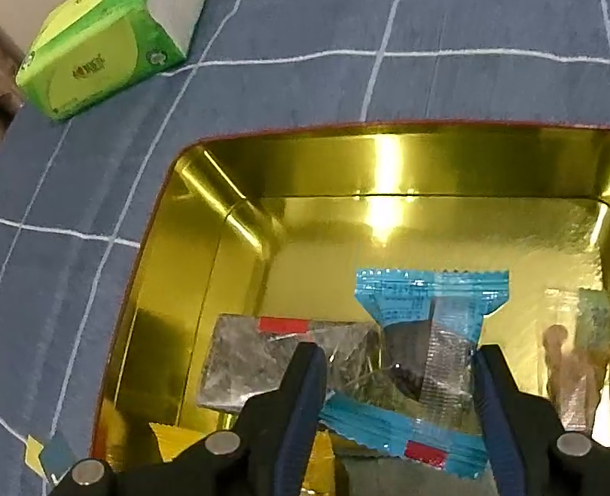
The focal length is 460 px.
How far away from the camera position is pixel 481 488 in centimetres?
12.2

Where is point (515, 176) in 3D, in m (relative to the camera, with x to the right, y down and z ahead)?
(0.077, -0.027, 0.157)

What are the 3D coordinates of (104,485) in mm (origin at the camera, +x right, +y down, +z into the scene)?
(-39, 43, 72)

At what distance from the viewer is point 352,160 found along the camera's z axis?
0.17 metres

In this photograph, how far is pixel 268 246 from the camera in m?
0.21

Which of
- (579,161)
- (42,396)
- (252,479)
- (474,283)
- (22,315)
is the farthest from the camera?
(22,315)

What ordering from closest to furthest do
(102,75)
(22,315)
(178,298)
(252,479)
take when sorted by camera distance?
(252,479) → (178,298) → (22,315) → (102,75)

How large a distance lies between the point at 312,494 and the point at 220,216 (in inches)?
4.98

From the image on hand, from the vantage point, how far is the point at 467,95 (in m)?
0.20

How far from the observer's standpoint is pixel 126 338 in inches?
6.30

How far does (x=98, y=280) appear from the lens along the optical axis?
23.9cm

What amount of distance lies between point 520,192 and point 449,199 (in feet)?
0.10

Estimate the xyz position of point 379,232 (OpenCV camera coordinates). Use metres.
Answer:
(0.031, -0.006, 0.188)

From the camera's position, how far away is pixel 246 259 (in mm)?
206

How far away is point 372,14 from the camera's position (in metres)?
0.25

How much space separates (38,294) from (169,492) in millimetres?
241

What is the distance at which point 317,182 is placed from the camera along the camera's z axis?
0.635 feet

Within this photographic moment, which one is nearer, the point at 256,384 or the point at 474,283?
the point at 474,283

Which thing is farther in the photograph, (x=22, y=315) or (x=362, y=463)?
(x=22, y=315)

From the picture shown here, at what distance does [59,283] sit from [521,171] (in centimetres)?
25.6

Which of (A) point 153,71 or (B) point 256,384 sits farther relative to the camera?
(A) point 153,71

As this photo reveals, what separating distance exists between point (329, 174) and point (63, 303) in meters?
0.17

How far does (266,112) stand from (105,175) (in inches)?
4.58
